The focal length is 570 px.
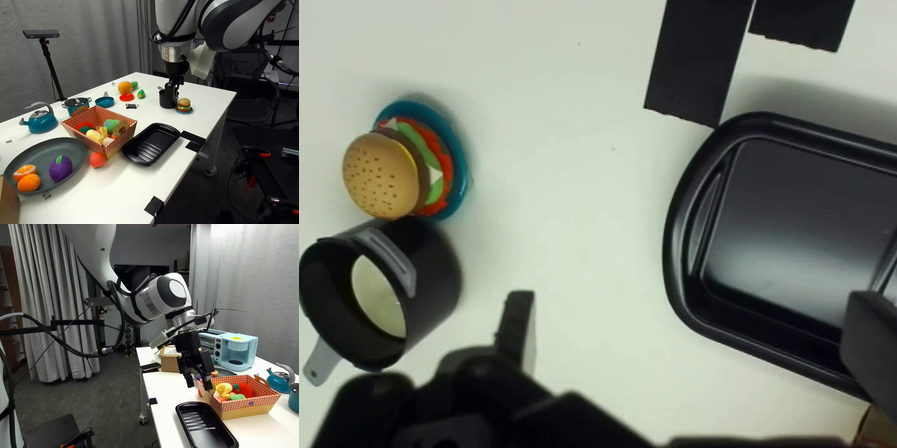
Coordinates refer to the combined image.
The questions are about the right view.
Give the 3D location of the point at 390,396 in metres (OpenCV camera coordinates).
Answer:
(-0.038, 0.032, 0.104)

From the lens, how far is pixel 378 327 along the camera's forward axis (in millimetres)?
511

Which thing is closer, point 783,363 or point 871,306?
point 871,306

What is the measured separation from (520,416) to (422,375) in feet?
1.70

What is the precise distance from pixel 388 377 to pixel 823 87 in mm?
303

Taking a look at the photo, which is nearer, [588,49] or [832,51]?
[832,51]

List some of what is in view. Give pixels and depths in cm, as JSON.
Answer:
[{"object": "black pot", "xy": [433, 274], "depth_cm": 45.3}]

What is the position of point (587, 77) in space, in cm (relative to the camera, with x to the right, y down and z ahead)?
(-0.7, -9.9, 39.0)

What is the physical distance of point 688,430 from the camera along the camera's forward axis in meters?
0.46

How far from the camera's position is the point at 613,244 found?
42.6 centimetres

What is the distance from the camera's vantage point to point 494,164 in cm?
44.5

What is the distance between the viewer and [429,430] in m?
0.11

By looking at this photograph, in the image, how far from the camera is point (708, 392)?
1.430 ft

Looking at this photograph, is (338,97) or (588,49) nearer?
(588,49)

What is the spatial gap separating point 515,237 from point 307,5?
258 mm

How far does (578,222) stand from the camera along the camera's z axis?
1.415 feet

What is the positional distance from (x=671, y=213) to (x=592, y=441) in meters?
0.29

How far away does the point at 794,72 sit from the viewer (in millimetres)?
339
